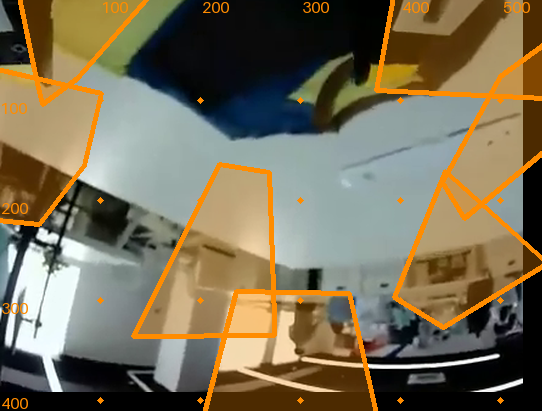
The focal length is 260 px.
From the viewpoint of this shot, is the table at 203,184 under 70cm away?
yes
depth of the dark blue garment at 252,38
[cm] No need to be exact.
18
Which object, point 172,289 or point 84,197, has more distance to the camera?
point 172,289
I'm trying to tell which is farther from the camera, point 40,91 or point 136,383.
point 136,383
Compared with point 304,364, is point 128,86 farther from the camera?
no
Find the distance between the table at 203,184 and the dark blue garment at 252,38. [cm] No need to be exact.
29
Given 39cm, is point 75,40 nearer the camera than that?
yes
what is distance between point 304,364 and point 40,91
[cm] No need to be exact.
712
